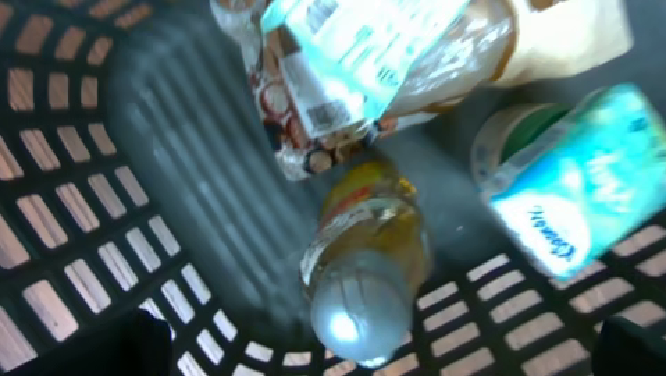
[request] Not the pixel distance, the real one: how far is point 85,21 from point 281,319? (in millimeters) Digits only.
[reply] 211
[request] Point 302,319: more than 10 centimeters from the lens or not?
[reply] yes
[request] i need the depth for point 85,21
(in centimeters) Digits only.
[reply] 23.8
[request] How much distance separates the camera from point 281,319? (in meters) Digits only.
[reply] 0.316
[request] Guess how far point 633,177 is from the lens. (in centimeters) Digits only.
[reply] 17.1
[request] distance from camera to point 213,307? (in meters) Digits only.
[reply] 0.292
